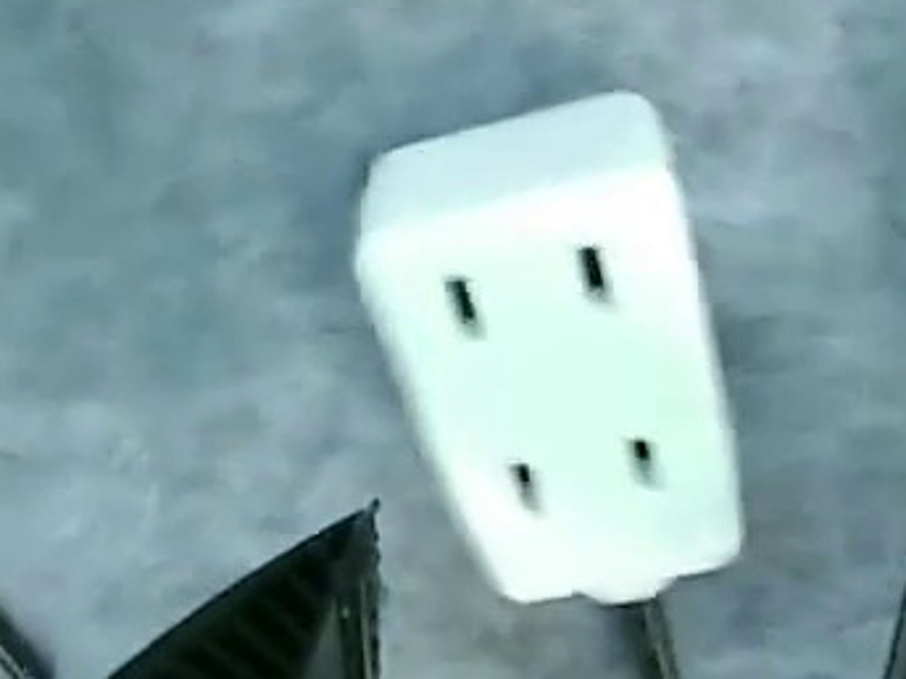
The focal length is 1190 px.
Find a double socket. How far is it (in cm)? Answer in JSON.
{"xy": [551, 348], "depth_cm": 11.6}
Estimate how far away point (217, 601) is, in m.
0.11
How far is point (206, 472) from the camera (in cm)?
14.1
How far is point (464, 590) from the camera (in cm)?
14.8
